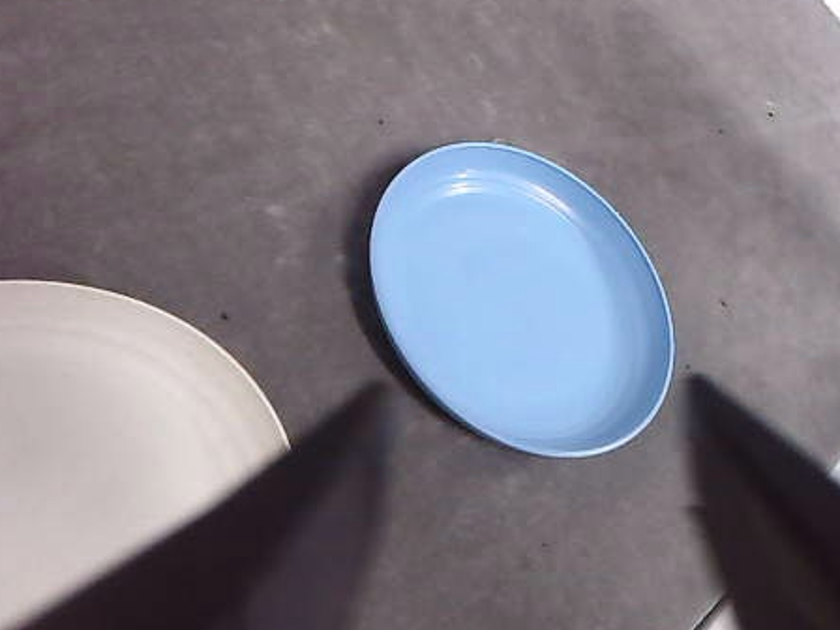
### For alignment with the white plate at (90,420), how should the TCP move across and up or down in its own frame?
left 183 mm / down 135 mm

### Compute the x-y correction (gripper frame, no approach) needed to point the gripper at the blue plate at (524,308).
left 11 mm / down 164 mm

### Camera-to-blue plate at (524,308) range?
about 498 mm

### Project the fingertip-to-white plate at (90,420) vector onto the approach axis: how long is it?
about 188 mm

